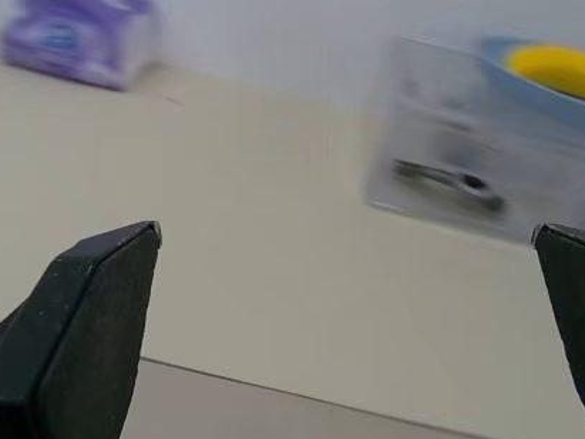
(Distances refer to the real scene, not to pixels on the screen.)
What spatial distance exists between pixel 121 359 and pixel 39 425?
2.3 centimetres

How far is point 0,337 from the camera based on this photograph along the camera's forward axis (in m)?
0.067

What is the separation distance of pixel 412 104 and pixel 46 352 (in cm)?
42.8

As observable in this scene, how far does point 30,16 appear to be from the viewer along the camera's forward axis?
57.4cm

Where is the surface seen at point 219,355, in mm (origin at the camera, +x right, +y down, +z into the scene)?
(-38, 72, 298)

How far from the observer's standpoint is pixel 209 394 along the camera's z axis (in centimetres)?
27.5

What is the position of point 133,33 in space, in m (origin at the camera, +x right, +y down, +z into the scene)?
(-0.170, -0.199, 0.596)

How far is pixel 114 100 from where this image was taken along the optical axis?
564 millimetres

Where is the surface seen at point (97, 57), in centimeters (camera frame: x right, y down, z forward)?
(-20.1, -16.7, 57.6)

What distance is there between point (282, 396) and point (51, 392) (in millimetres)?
232

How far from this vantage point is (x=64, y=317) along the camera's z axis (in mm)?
69

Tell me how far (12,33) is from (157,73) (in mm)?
156

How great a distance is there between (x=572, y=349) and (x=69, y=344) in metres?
0.076

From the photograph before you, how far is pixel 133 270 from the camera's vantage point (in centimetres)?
9.1

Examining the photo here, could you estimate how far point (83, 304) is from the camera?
0.234ft

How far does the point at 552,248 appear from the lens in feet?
0.322

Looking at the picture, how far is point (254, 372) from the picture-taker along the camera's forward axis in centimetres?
29.3
